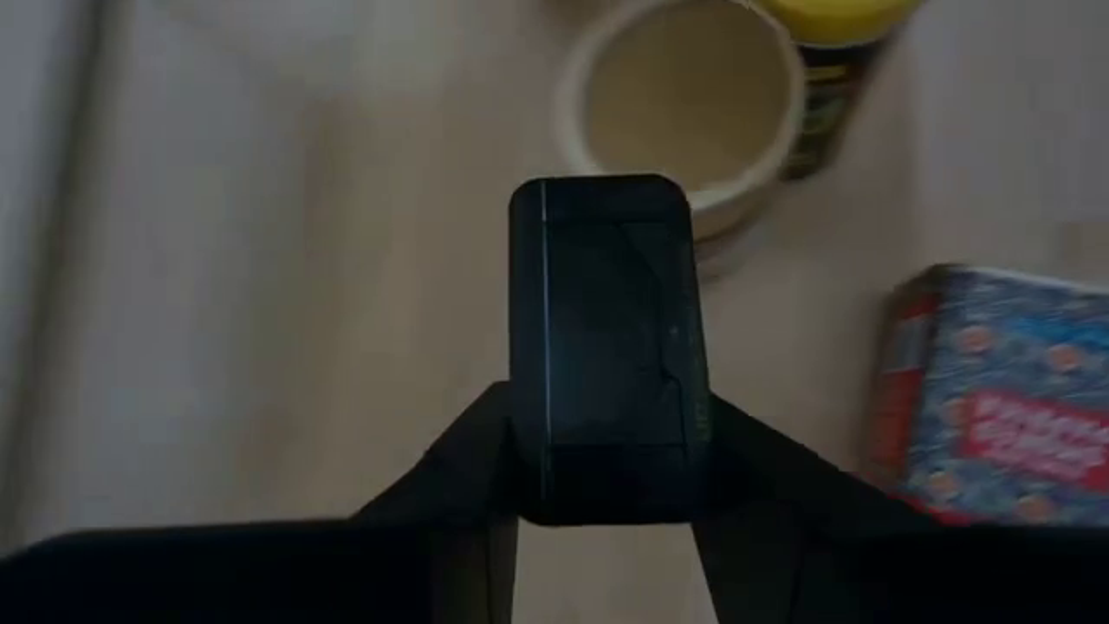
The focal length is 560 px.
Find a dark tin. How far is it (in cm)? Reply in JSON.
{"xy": [605, 330], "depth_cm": 8.8}
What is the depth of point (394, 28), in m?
0.296
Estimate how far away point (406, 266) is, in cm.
27.4
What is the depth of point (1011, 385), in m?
0.162
